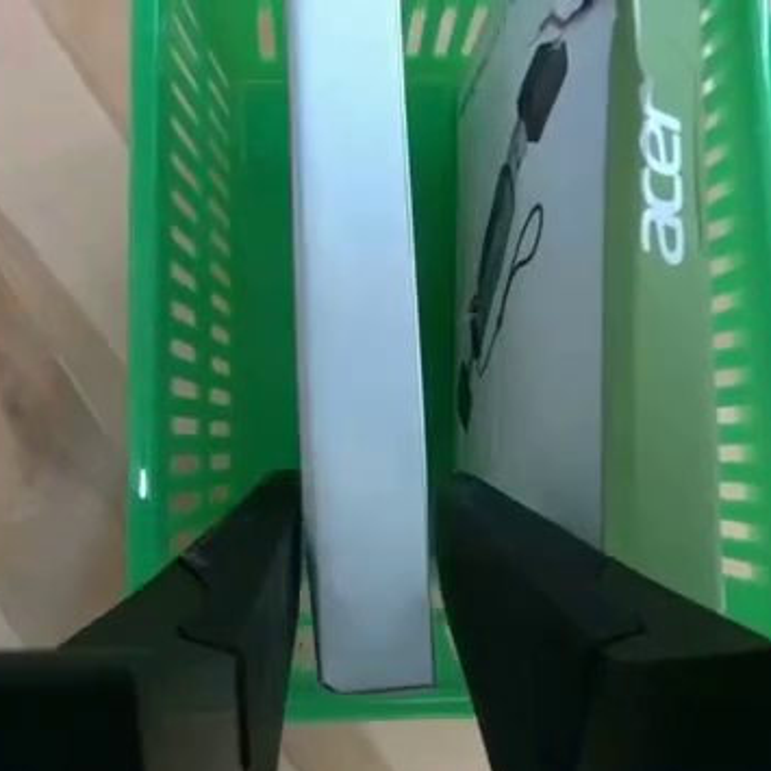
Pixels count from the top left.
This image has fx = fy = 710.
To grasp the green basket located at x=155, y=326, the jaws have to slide left.
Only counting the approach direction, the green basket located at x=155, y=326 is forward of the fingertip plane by 2 centimeters.
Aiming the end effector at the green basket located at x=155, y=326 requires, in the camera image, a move up.
